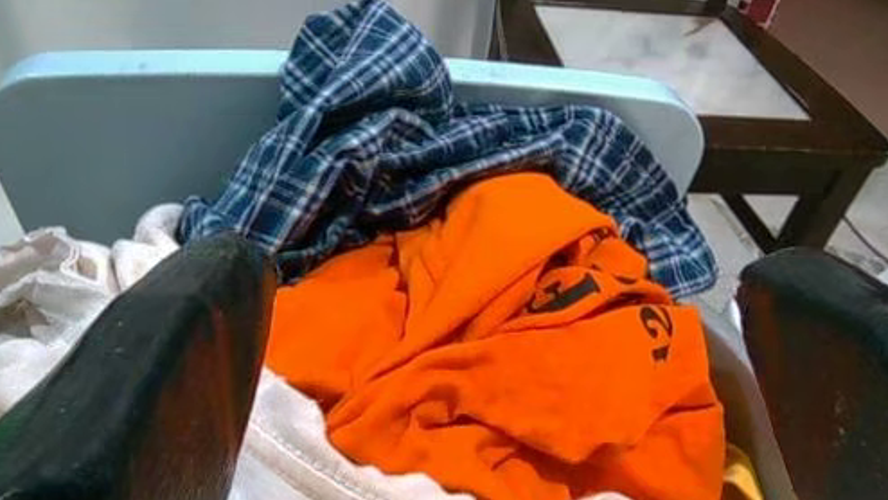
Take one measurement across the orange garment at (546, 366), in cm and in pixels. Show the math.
Real span ≈ 18.2 cm
Edges: (334, 259), (724, 457)
Apparent span = √((724 − 334)² + (457 − 259)²) = 437 px
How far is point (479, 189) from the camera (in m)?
0.291
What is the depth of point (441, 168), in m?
0.316
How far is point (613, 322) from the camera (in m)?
0.255
